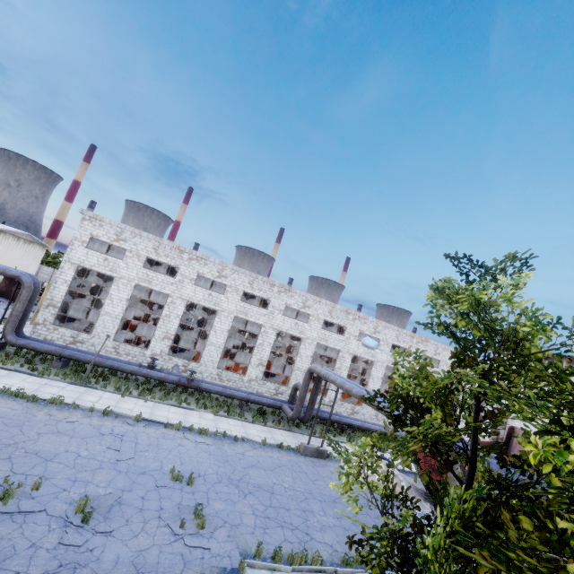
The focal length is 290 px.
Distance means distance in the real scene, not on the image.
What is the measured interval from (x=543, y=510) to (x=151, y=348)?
26106 millimetres

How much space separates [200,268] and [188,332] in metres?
37.7

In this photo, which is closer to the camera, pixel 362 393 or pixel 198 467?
pixel 198 467

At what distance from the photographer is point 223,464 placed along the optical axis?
1416 centimetres

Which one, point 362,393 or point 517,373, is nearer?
point 517,373

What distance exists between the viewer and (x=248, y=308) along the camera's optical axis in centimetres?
2777

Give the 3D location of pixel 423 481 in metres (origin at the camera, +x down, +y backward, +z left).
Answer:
(3.66, -5.40, -2.57)

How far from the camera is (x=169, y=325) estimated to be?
2550 centimetres

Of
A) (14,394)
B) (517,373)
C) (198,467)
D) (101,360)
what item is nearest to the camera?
(517,373)

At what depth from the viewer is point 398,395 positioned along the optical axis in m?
5.55

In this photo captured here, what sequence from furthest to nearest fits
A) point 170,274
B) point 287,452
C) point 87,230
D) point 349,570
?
point 170,274 → point 87,230 → point 287,452 → point 349,570

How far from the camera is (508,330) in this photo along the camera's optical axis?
602 centimetres

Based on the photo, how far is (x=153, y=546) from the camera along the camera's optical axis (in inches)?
332

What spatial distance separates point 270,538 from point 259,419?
10977 millimetres

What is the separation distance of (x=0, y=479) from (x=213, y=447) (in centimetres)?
861

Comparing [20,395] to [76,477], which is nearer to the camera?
[76,477]

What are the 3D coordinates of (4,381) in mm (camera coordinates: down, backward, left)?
(5007, -15188, 14974)

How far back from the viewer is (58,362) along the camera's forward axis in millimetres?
19156

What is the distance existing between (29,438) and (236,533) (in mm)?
8962

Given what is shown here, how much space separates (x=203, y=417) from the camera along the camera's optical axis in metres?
19.0

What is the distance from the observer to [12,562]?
22.3 feet

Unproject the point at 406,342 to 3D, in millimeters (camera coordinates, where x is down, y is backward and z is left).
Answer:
(6414, -33375, -13924)

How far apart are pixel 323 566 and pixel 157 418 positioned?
1138 centimetres
